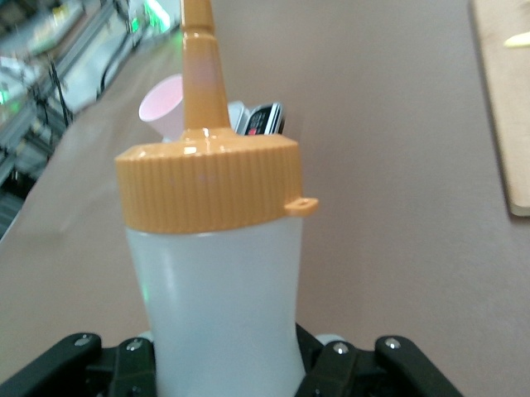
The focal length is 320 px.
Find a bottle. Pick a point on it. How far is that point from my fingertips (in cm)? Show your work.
Where the fingertips would meet: pixel (245, 316), depth ≈ 16.4 cm
Bottle: pixel (214, 206), depth ≈ 7.7 cm
Ahead = object depth - fingertip depth = 7.7 - 16.4 = -8.7 cm
Right of the fingertips ≈ -0.2 cm
Down from the fingertips ≈ -5.8 cm
Total distance = √(ahead² + right² + down²) = √((-8.7)² + (-0.2)² + (-5.8)²) = 10.5 cm
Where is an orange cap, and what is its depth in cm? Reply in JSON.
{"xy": [216, 179], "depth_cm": 7.7}
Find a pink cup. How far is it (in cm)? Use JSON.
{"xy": [161, 107], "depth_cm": 39.2}
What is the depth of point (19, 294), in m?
0.535
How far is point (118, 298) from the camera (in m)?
0.421
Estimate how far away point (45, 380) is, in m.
0.085
